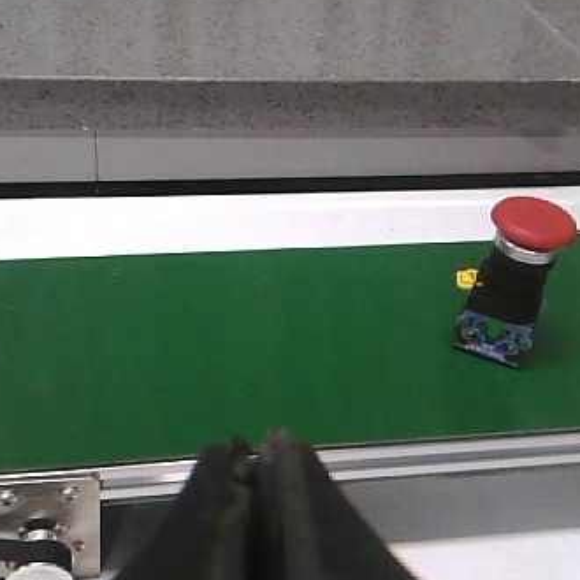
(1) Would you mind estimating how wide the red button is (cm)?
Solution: 3.8
